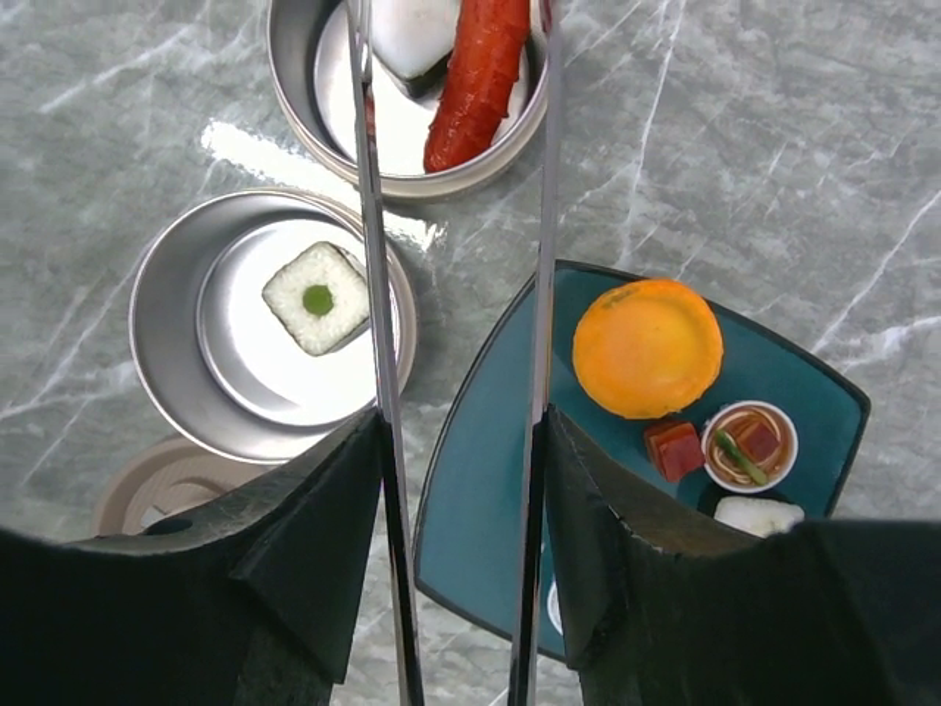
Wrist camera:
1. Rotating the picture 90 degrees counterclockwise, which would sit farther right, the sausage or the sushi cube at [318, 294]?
The sushi cube
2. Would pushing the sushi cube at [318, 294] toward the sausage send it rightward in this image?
Yes
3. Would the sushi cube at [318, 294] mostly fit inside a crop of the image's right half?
No
